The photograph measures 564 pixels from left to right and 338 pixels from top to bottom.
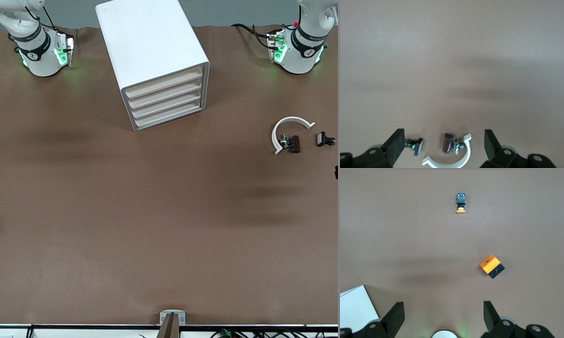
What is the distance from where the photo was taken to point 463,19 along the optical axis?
380 millimetres

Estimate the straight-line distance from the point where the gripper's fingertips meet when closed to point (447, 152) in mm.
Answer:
339

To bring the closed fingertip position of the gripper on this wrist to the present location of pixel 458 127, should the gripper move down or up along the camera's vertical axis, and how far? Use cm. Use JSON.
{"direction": "down", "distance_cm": 8.1}

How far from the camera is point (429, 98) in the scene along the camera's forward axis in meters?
0.436

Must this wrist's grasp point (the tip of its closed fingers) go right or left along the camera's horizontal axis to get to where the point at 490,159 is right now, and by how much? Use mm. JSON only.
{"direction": "right", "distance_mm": 45}

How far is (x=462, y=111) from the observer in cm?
45.1

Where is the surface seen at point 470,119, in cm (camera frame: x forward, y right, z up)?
(45.9, 5.7, -11.5)

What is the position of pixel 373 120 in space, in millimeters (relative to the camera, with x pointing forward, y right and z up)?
(448, -264, -116)

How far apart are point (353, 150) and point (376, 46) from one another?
1.227 ft

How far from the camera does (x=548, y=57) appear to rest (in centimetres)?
41.5

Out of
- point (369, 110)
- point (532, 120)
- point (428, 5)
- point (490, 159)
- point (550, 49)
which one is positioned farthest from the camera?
point (532, 120)

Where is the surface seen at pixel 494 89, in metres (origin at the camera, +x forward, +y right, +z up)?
(0.436, 0.133, -0.014)

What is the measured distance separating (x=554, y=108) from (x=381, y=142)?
60.7cm

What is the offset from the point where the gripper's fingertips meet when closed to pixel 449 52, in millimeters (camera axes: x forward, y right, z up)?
(238, 0, 159)

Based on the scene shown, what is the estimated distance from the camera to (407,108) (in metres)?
0.442

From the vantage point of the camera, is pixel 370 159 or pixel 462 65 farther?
pixel 462 65

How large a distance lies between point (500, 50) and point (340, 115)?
55.0 cm

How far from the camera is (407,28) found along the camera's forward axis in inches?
15.01

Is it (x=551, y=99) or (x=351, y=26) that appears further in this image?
(x=551, y=99)

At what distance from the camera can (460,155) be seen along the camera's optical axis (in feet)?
1.622

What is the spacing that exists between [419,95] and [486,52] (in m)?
0.247

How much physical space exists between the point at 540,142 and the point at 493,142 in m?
0.493

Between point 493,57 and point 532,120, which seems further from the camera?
point 532,120

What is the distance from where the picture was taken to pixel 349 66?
40.1 centimetres

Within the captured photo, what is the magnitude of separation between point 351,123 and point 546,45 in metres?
0.670

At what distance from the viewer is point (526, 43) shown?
1.320ft

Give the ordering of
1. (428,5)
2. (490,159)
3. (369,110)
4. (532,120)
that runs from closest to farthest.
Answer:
(490,159)
(428,5)
(369,110)
(532,120)
